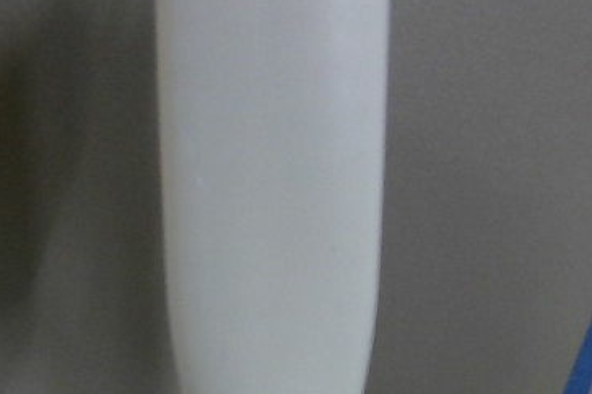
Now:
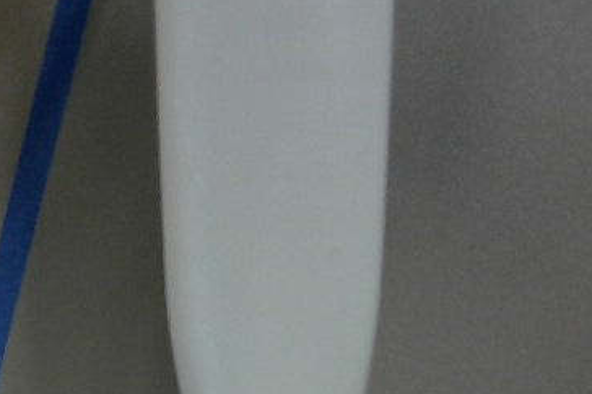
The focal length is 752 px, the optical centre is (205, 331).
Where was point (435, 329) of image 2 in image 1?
out of view
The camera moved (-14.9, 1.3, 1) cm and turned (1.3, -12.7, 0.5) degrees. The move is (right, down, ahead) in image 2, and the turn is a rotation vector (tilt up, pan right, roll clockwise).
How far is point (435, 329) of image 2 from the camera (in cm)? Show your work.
In image 1: out of view, so can't triangulate
Depth by eye ≈ 23.4 cm
